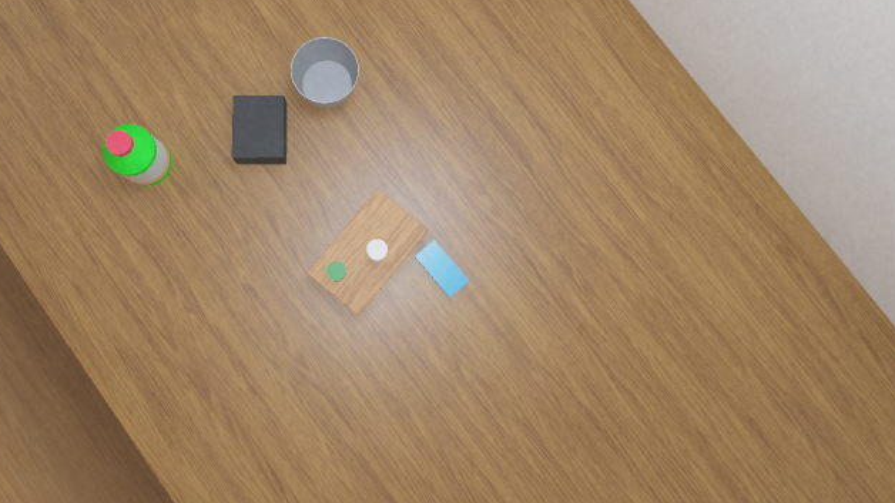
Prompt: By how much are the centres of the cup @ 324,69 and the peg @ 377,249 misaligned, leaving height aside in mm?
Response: Approximately 243 mm

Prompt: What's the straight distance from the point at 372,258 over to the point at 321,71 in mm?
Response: Approximately 283 mm

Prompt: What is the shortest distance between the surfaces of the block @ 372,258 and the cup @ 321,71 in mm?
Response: Approximately 123 mm

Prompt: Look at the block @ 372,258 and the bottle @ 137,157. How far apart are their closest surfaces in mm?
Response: Approximately 236 mm

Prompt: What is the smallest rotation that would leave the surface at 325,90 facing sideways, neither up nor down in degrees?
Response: Approximately 90°

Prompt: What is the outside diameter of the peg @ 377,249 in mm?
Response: Approximately 26 mm

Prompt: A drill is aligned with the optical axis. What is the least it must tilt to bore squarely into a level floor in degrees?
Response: Approximately 7°

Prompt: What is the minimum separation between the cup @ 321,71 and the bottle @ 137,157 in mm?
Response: Approximately 189 mm

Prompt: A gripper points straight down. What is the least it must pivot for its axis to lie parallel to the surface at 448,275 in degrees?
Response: Approximately 90°

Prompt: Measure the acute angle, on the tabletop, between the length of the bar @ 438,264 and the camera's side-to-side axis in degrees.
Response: Approximately 49°

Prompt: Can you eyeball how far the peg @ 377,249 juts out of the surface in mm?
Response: Approximately 28 mm

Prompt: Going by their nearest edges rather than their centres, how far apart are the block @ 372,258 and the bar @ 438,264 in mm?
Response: Approximately 8 mm

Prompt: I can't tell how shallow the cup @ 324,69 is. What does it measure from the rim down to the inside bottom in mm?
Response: Approximately 68 mm

